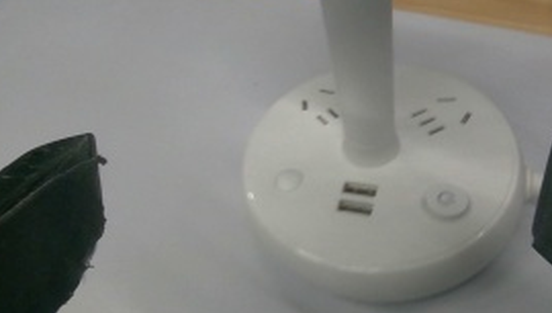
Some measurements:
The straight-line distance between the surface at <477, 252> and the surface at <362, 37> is 3.3 inches.
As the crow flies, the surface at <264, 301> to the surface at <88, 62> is 10.0 inches.
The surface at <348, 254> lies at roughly 6.4 inches from the camera.
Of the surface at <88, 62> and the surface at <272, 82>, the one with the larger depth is the surface at <88, 62>.
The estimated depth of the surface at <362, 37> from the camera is 5.5 inches.
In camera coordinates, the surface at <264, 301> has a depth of 7.4 inches.
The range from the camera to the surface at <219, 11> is 14.0 inches.
